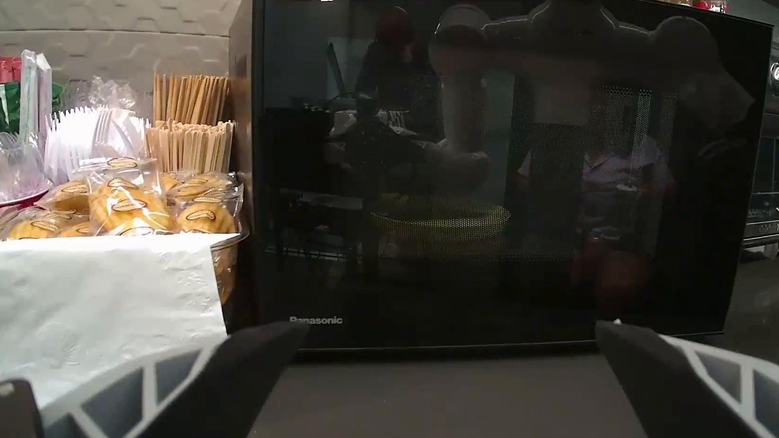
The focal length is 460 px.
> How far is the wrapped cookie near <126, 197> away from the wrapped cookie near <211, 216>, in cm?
6.6 centimetres
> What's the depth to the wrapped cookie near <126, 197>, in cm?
33.0 centimetres
